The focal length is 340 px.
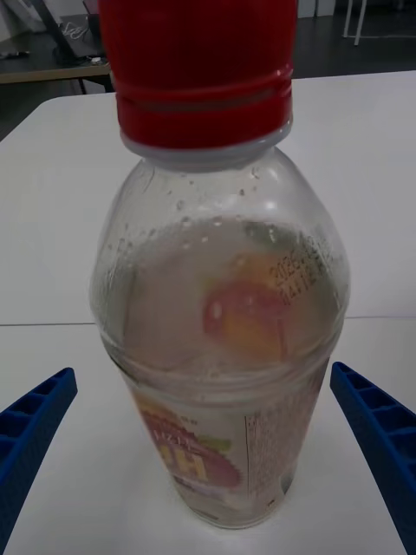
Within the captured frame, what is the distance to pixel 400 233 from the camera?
32.6 cm

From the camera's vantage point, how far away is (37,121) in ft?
2.10

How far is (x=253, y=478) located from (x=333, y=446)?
3.84 inches

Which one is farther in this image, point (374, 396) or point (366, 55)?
point (366, 55)

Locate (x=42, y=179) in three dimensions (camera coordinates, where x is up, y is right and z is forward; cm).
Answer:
(13.9, -22.7, 47.0)

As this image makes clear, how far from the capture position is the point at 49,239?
366mm

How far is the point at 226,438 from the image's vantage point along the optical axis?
9.6cm

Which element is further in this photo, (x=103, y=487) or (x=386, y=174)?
(x=386, y=174)

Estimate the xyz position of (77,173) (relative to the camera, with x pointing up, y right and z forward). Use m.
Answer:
(0.149, -0.181, 0.475)

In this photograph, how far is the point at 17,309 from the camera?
295mm

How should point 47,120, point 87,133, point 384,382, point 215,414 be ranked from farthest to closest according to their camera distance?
1. point 47,120
2. point 87,133
3. point 384,382
4. point 215,414

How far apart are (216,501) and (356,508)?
0.08 metres

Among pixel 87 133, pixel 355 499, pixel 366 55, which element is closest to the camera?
pixel 355 499

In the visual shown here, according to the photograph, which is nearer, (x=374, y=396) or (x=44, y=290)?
(x=374, y=396)

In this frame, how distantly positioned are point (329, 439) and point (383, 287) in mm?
139

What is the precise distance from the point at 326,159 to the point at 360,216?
13.1cm

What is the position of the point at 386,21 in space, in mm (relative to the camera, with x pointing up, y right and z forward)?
(2550, 1781, 3340)

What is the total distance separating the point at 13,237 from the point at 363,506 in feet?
1.29

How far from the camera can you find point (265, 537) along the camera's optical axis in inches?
6.62

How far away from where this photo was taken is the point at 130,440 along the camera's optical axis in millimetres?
208

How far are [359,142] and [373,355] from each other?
0.35m

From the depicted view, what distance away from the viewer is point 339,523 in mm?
170

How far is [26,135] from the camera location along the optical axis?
1.958 feet
